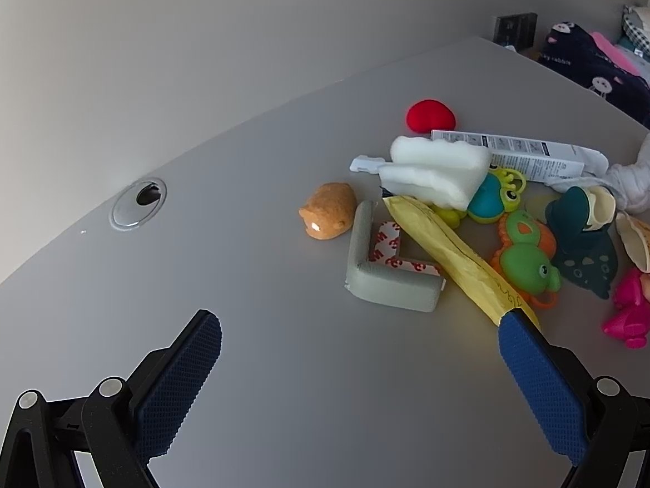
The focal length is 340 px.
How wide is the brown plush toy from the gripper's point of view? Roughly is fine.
About 4 cm
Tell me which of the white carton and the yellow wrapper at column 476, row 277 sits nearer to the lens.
The yellow wrapper
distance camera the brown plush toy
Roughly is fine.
About 23 cm
